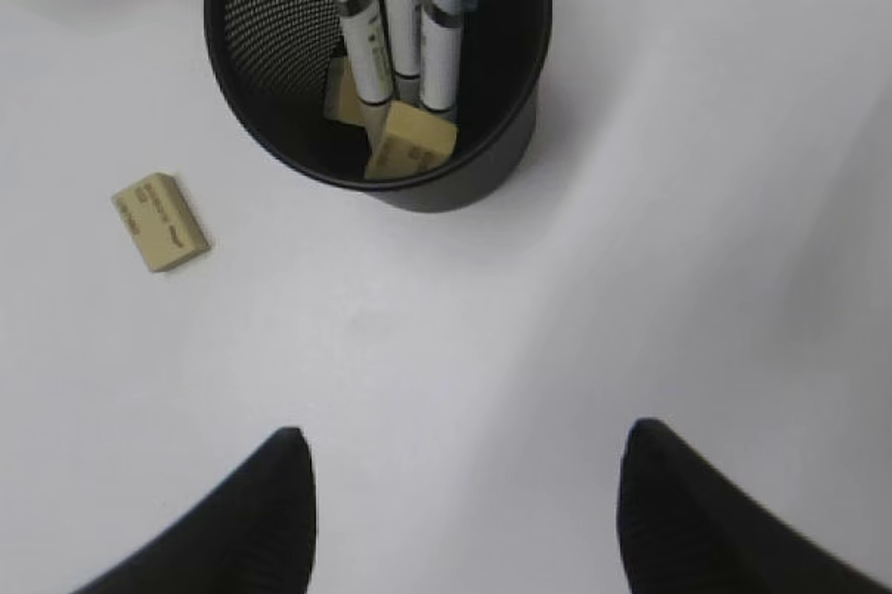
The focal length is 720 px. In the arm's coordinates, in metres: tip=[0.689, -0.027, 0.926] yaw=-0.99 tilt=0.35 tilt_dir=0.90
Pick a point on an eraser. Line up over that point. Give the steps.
Eraser: at (152, 207)
Spot straight below the gripper: (506, 357)
Error right in the picture ≈ -0.127 m
Error up in the picture ≈ 0.055 m
Picture right, in the arm's axes = (cos(yaw), sin(yaw)) = (cos(-0.99), sin(-0.99)) = (0.549, -0.836)
Picture up, in the arm's axes = (-sin(yaw), cos(yaw)) = (0.836, 0.549)
Move = error right * picture right + error up * picture up = -0.127 * (0.549, -0.836) + 0.055 * (0.836, 0.549) = (-0.024, 0.136) m
Target = tip + move = (0.689, -0.027) + (-0.024, 0.136) = (0.665, 0.109) m
Distance to move = sqrt((-0.024)^2 + 0.136^2) = 0.138 m
Lined up before moving (within 0.02 m)? 0.138 >= 0.02, so no
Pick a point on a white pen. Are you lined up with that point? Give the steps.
White pen: at (437, 30)
Spot straight below the gripper: (506, 357)
Error right in the picture ≈ -0.014 m
Error up in the picture ≈ 0.093 m
Picture right, in the arm's axes = (cos(yaw), sin(yaw)) = (cos(-0.99), sin(-0.99)) = (0.549, -0.836)
Picture up, in the arm's axes = (-sin(yaw), cos(yaw)) = (0.836, 0.549)
Move = error right * picture right + error up * picture up = -0.014 * (0.549, -0.836) + 0.093 * (0.836, 0.549) = (0.070, 0.063) m
Target = tip + move = (0.689, -0.027) + (0.070, 0.063) = (0.759, 0.036) m
Distance to move = sqrt(0.070^2 + 0.063^2) = 0.094 m
Lined up (within 0.02 m)? 0.094 >= 0.02, so no
